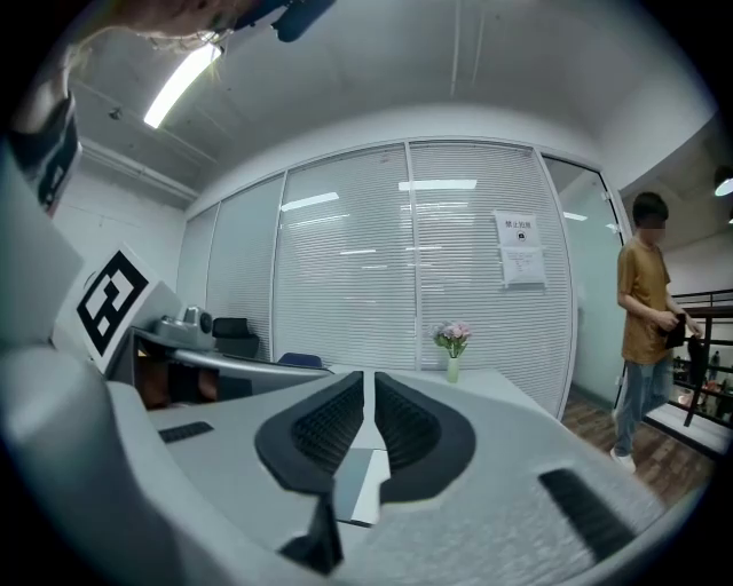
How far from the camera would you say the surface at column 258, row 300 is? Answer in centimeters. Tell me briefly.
The estimated depth of the surface at column 258, row 300 from the camera is 130.4 cm.

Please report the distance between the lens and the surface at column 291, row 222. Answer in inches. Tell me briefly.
The camera is separated from the surface at column 291, row 222 by 51.2 in.

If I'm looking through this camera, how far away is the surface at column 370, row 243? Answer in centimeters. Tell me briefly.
The depth of the surface at column 370, row 243 is 112.3 cm.

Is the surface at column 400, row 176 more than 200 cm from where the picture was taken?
nope

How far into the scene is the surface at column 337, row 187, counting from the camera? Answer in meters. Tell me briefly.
In camera coordinates, the surface at column 337, row 187 has a depth of 1.231 m.

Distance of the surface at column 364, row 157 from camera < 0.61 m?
nope

